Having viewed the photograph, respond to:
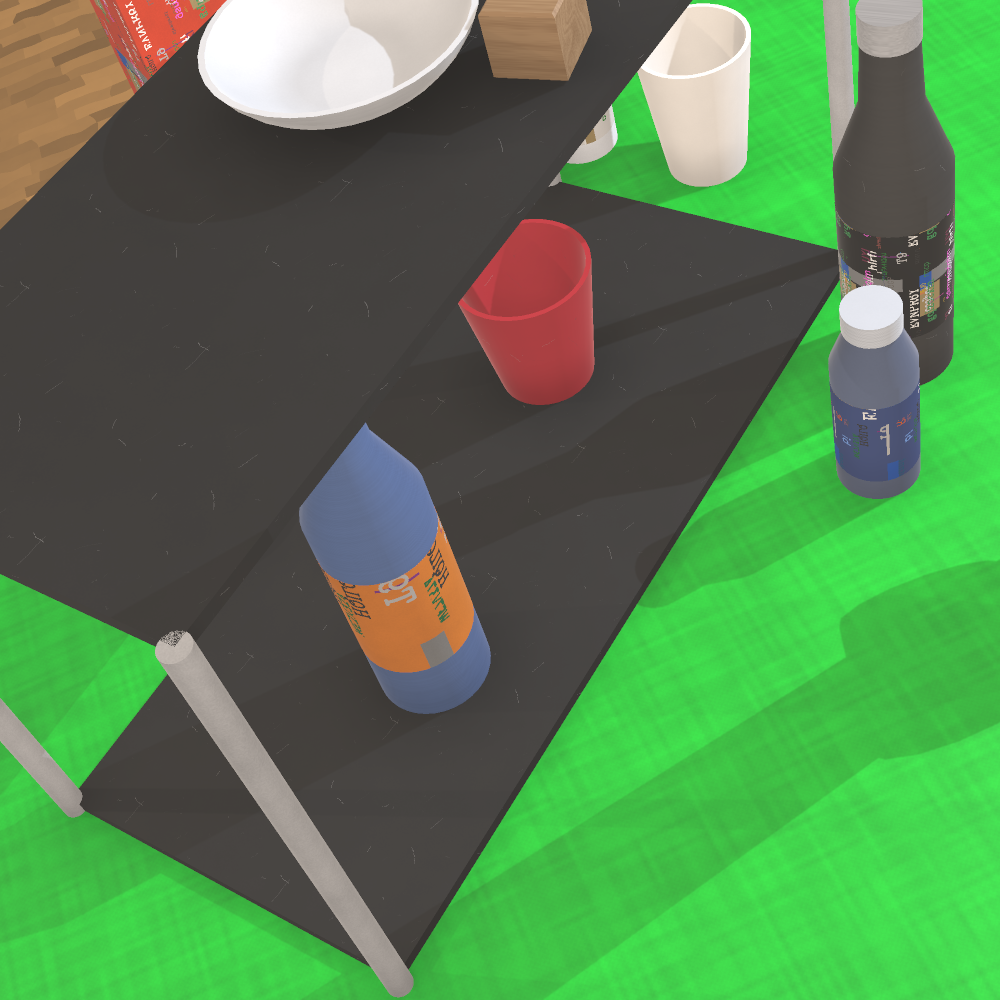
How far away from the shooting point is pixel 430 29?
2.284ft

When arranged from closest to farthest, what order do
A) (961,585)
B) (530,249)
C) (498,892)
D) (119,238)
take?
(119,238) → (498,892) → (961,585) → (530,249)

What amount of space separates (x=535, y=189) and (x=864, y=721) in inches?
12.43

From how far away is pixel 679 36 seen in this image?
3.318 ft

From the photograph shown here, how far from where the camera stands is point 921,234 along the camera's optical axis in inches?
31.91

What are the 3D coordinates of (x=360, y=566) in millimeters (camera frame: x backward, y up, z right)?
(-724, -30, -63)

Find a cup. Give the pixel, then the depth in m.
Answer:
[705, 100], 0.971 m

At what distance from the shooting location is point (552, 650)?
0.83 m

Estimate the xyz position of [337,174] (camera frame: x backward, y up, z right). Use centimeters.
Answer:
(-65.8, 13.3, -6.6)

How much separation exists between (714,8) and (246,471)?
1.846ft

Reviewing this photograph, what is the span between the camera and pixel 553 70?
2.167ft

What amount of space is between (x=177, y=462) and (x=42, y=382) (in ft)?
0.26

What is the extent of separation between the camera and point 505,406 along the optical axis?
94.3 centimetres

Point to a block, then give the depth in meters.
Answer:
(534, 37), 0.650 meters

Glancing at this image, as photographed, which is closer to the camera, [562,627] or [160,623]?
[160,623]

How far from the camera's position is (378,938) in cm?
69.8

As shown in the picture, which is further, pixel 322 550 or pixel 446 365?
pixel 446 365

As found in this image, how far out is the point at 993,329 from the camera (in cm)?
91.1

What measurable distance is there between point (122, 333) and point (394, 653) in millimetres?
228
